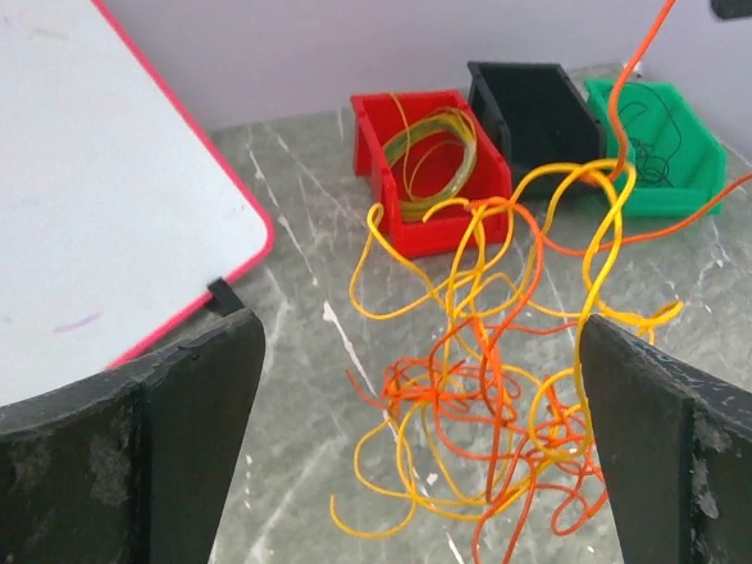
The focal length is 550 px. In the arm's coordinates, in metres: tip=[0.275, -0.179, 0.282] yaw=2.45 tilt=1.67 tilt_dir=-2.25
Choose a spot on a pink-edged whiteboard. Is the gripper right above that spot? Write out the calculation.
Pink-edged whiteboard: pixel (41, 167)
Going straight down, the gripper lands: below the picture
Offset right in the picture ≈ -0.251 m
Offset up in the picture ≈ 0.213 m
Picture right, in the arm's axes = (cos(yaw), sin(yaw)) = (cos(2.45), sin(2.45)) = (-0.770, 0.638)
Picture up, in the arm's axes = (-sin(yaw), cos(yaw)) = (-0.638, -0.770)
Move = offset right × picture right + offset up × picture up = -0.251 × (-0.770, 0.638) + 0.213 × (-0.638, -0.770) = (0.057, -0.324) m
Goal = tip + move = (0.275, -0.179) + (0.057, -0.324) = (0.332, -0.503) m
Length of the move = √(0.057² + (-0.324)²) = 0.329 m
Lined up (within 0.02 m)? 0.329 ≥ 0.02, so no
